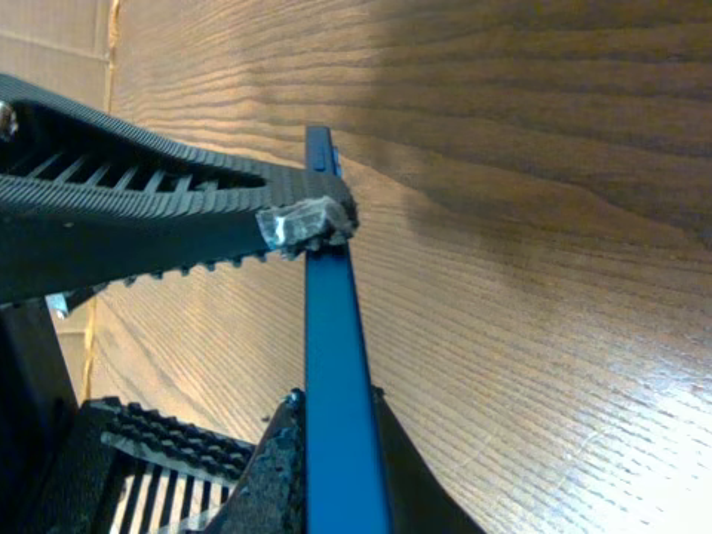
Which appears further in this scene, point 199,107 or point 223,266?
point 199,107

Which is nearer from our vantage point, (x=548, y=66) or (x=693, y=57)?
(x=693, y=57)

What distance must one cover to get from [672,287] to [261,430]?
9.53 inches

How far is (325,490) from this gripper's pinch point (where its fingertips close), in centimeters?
3.3

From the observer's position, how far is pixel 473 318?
0.19 metres

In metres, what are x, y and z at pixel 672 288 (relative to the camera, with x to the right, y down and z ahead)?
(0.087, 0.006, 0.138)

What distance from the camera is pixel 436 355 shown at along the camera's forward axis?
0.654ft

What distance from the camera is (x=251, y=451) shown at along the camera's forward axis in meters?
0.13

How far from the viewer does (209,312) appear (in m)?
0.37

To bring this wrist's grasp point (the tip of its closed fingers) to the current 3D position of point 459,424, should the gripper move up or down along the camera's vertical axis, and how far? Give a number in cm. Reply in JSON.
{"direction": "down", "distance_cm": 2.7}

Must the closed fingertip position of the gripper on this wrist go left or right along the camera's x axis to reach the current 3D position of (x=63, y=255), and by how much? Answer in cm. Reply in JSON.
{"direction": "left", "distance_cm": 2.8}

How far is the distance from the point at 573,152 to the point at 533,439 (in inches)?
3.79

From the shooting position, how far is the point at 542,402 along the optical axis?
0.543 feet

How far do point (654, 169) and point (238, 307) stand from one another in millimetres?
257

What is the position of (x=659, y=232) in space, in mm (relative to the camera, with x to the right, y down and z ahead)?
(85, -10, 141)

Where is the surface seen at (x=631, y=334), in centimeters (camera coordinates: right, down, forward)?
(8.0, 2.0, 14.6)

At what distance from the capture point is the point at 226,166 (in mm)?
82

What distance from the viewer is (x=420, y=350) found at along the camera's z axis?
0.674ft

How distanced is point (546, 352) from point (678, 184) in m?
0.06

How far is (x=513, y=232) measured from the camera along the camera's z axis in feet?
0.57

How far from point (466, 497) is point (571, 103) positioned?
0.15m

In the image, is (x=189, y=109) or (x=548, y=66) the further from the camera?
(x=189, y=109)

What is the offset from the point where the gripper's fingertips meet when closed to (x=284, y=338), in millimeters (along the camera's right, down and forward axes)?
(-36, 9, 191)

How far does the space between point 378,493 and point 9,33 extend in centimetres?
70.6

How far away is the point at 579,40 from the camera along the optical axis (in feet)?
0.52

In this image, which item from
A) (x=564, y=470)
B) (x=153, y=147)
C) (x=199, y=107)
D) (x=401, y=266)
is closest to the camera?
(x=153, y=147)

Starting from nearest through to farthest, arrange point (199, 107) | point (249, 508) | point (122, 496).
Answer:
point (249, 508) → point (122, 496) → point (199, 107)
